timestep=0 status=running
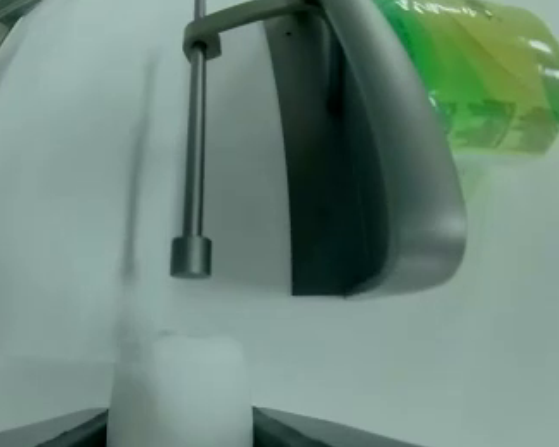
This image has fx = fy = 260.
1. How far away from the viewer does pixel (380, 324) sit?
about 148 mm
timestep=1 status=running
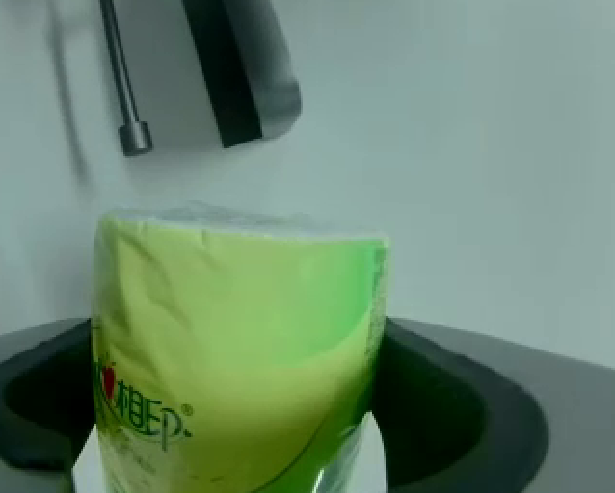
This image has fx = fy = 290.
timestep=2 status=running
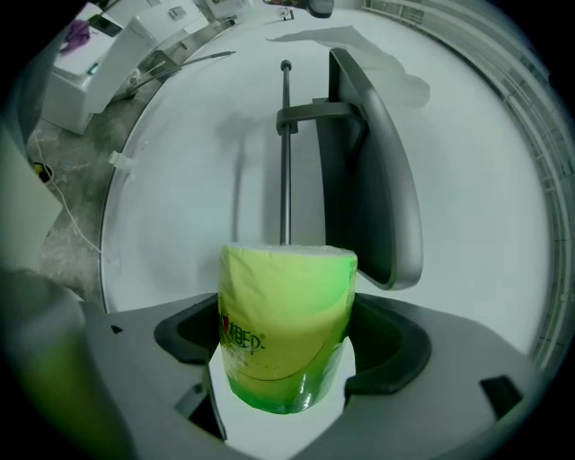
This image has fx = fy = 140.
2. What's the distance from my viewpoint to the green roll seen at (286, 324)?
about 62 mm
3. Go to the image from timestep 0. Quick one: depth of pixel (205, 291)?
about 163 mm
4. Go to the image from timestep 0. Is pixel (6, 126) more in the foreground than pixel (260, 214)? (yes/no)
no
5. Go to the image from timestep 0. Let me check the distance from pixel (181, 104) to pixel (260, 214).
about 143 mm
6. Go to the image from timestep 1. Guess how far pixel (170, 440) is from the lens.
about 70 mm
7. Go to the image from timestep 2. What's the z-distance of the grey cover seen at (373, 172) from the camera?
about 87 mm
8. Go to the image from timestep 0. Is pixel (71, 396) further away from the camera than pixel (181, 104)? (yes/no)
no
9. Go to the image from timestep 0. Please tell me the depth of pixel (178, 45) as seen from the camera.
about 274 mm
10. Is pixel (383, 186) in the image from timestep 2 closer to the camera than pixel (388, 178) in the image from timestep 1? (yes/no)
yes
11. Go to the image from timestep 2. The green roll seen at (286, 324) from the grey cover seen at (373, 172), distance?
about 115 mm
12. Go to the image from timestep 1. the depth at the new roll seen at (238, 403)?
about 71 mm
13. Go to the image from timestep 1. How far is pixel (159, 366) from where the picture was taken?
about 68 mm
